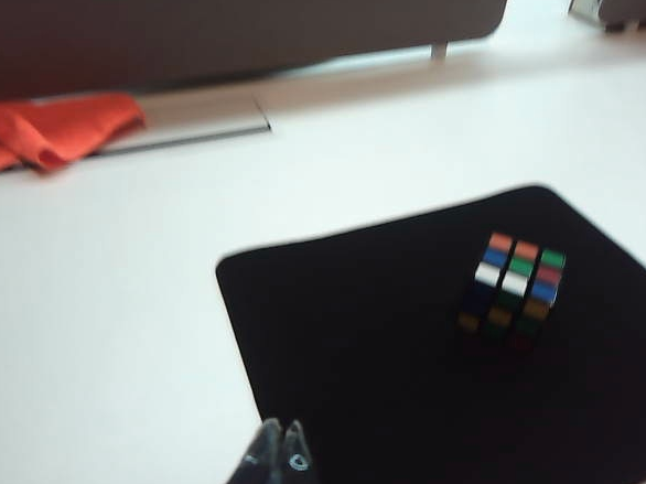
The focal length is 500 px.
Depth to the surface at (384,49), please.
74.4 cm
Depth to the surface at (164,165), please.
55.6 cm
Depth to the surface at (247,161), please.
56.8 cm
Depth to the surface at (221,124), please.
62.8 cm
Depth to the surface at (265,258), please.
44.7 cm
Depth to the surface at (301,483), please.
8.0 cm
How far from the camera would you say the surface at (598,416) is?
33.8 cm
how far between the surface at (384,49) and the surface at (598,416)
58.2 cm
